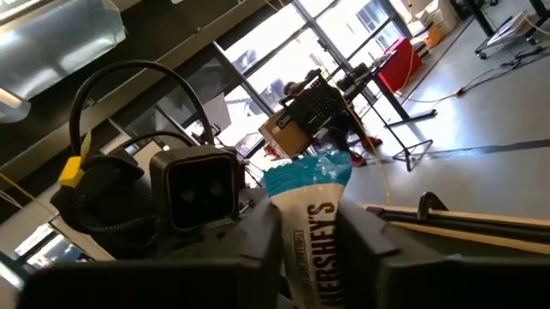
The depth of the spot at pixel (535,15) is 2.6 m.
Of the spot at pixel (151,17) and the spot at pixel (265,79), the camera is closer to the spot at pixel (151,17).
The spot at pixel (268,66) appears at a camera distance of 3.8 m.
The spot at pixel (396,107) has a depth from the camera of 3.2 m.
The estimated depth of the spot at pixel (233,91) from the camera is 3.6 m.
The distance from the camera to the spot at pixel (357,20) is 4.4 m.
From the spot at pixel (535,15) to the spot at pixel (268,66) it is 2.8 m.
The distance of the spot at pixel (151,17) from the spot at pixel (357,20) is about 3.0 m.
